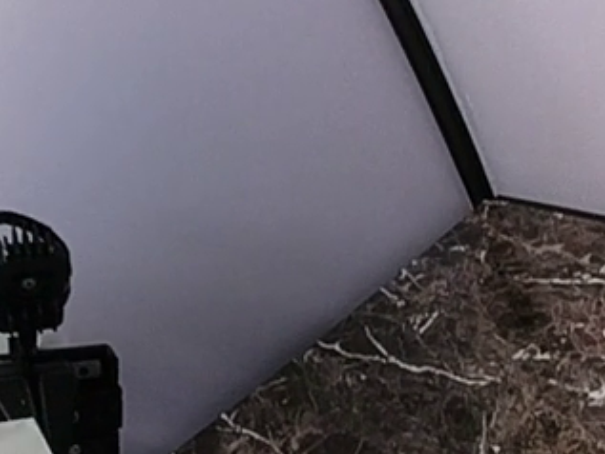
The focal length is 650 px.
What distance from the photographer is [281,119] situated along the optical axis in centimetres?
86.1

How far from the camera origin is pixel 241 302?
865mm

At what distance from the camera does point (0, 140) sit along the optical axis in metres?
0.693

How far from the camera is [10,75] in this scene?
0.687 metres

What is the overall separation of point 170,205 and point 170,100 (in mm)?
131

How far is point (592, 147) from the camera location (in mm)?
770

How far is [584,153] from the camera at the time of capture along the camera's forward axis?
78.9 cm

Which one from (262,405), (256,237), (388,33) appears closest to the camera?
(262,405)

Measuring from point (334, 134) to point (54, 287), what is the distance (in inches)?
25.52

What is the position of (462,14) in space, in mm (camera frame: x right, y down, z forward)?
(218, -286, 836)

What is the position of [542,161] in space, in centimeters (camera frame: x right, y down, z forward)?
(33.5, -9.3, 87.0)

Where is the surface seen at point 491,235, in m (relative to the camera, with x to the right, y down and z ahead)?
(0.266, 0.010, 0.896)

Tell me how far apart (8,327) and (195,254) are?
529 millimetres

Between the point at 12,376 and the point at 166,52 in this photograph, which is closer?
the point at 12,376

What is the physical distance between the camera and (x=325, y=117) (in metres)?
0.893

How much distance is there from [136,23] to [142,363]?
1.406 ft

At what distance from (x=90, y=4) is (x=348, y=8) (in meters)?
0.359

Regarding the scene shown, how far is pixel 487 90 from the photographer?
889mm

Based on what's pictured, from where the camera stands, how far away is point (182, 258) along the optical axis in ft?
2.686

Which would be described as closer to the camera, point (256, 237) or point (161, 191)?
point (161, 191)

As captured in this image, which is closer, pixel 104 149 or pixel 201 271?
pixel 104 149

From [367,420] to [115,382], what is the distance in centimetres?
42.1

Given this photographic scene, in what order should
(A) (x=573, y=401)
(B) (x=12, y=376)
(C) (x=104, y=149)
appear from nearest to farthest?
(B) (x=12, y=376) → (A) (x=573, y=401) → (C) (x=104, y=149)
